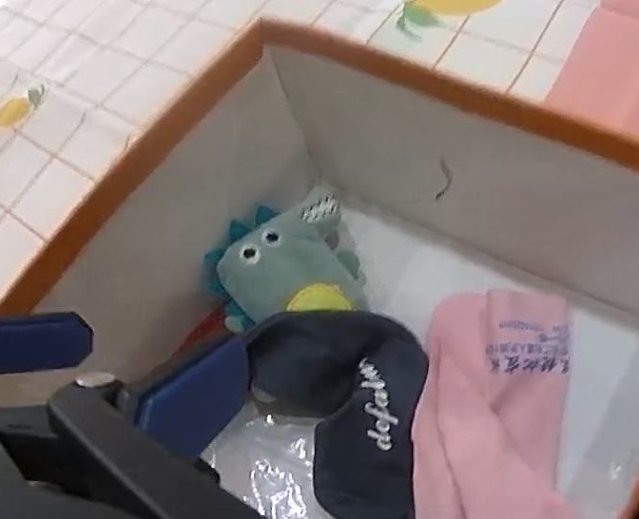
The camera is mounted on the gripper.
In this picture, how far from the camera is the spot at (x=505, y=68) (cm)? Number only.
40
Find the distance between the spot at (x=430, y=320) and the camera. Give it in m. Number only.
0.32
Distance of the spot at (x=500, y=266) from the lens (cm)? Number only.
33
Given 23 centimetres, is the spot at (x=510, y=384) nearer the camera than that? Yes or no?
No
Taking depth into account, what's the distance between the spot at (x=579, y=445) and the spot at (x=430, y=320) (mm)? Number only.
88
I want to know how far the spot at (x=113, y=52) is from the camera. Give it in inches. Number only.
19
